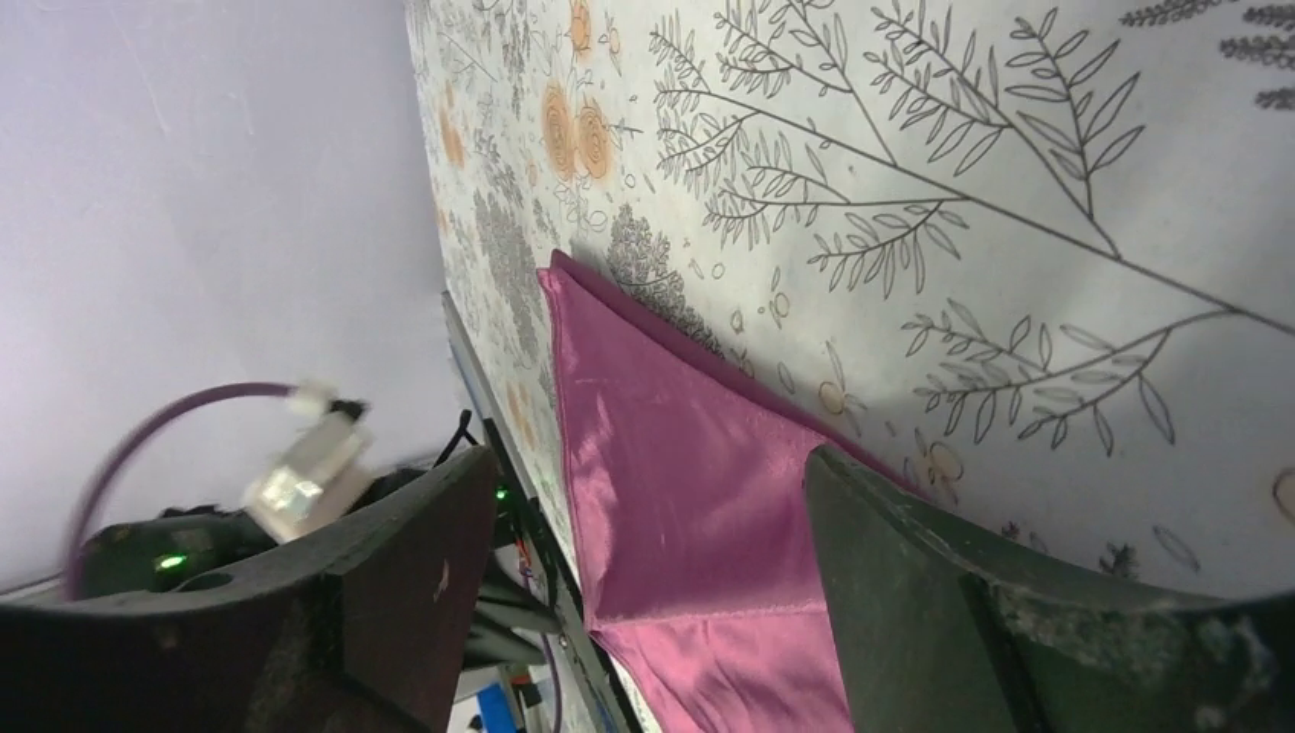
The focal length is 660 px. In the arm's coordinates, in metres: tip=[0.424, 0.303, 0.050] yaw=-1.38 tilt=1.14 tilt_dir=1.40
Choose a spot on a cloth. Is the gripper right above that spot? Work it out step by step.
Cloth: at (681, 457)
Spot straight below the gripper: (807, 406)
Error right in the image ≈ -0.050 m
Error up in the image ≈ -0.049 m
Image right, in the arm's axes = (cos(yaw), sin(yaw)) = (cos(-1.38), sin(-1.38)) = (0.190, -0.982)
Image up, in the arm's axes = (-sin(yaw), cos(yaw)) = (0.982, 0.190)
Move = error right * image right + error up * image up = -0.050 * (0.190, -0.982) + (-0.049) * (0.982, 0.190) = (-0.058, 0.040) m
Target = tip + move = (0.424, 0.303) + (-0.058, 0.040) = (0.366, 0.343) m
Distance to move = sqrt((-0.058)^2 + 0.040^2) = 0.070 m
Lined up (within 0.02 m)? 0.070 >= 0.02, so no
